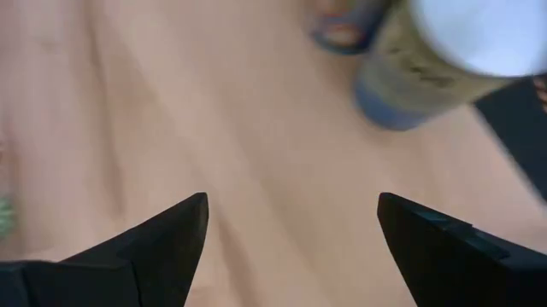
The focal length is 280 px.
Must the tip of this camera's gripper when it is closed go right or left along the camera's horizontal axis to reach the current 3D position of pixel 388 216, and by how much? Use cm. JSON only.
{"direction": "right", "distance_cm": 3.3}

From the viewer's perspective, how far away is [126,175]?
351mm

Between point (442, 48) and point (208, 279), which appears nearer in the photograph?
point (442, 48)

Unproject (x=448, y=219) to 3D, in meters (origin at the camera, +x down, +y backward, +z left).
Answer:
(0.019, -0.082, -0.053)

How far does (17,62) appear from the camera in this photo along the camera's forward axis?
374mm

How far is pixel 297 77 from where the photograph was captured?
21.0 cm

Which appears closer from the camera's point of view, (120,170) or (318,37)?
(318,37)

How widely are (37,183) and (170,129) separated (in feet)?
0.604

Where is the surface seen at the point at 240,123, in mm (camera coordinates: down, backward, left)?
(-24, -206, 23)

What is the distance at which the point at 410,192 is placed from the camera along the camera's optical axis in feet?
0.649

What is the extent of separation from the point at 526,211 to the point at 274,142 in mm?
185

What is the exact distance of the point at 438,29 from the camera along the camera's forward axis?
112 millimetres

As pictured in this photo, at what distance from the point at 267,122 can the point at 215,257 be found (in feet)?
0.680

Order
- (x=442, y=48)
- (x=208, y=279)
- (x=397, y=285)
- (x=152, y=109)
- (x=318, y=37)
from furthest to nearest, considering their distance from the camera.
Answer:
(x=152, y=109) > (x=208, y=279) > (x=318, y=37) > (x=397, y=285) > (x=442, y=48)

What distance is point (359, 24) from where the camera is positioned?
18.5 centimetres

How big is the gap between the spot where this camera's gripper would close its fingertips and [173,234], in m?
0.051

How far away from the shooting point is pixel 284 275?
13.03 inches

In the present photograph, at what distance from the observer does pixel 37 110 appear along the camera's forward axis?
0.364 metres

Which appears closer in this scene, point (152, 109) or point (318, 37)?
point (318, 37)

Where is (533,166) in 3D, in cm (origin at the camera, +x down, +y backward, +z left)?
(0.8, -19.8, -19.0)

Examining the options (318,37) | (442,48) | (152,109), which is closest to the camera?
(442,48)

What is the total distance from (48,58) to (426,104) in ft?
1.511

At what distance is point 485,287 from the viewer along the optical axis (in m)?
0.062

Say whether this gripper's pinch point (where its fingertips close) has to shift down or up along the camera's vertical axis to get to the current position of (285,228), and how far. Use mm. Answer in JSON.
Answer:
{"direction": "down", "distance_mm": 33}

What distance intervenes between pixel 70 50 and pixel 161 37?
250 mm

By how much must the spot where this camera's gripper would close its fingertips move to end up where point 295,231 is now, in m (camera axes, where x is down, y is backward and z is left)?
(0.035, -0.086, -0.006)

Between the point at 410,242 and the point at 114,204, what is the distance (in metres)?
0.356
